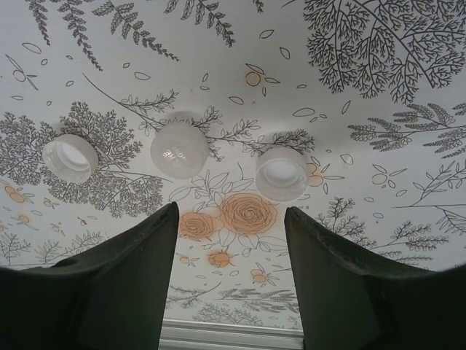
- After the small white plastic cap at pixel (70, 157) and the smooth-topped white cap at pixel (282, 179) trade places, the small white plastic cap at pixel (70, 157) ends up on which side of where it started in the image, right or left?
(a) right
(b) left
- (a)
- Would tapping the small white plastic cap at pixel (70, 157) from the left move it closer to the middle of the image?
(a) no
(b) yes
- (b)
